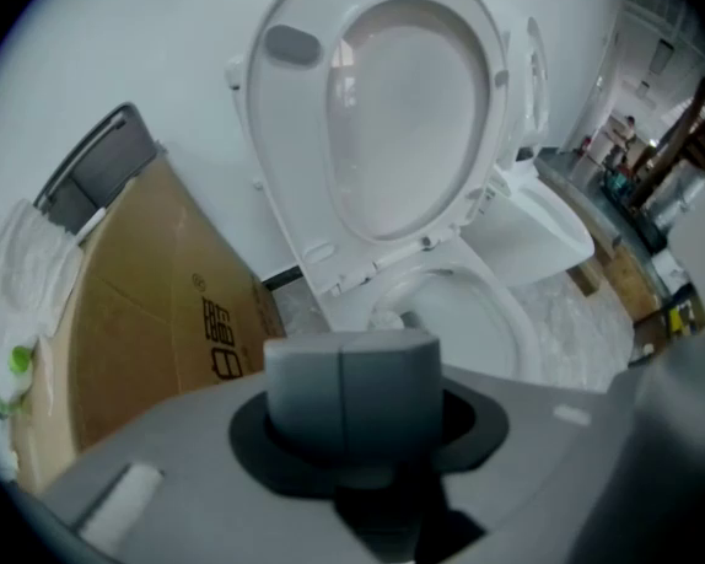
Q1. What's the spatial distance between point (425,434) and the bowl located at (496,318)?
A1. 40.1cm

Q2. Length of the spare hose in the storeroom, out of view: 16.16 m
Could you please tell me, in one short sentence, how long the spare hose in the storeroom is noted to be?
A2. The spare hose is noted to be 16.16 m long.

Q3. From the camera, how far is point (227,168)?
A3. 32.7cm

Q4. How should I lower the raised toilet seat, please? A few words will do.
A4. Gently and slowly, by its rim.

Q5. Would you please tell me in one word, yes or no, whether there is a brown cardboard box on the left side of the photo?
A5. Yes

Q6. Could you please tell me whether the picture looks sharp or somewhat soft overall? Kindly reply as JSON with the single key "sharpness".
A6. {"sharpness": "somewhat soft"}

